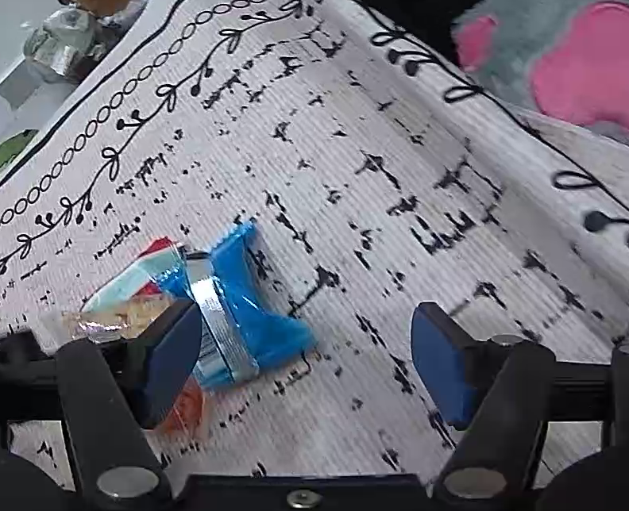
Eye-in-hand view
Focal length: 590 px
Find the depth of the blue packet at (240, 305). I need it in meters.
0.204 meters
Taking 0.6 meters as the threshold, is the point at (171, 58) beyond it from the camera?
no
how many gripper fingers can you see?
two gripper fingers
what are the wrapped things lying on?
they're on a whitish cloth with black patchy marks and a looping vine-like border.
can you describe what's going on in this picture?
a black gripper with blue pads is open over a few small, shiny wrapped packets, including a bright blue one with a silver band. they're lying on a pale fabric with black markings, and there's something grey and pink in the top right corner. some crinkly clear or silvery stuff shows at the top left.
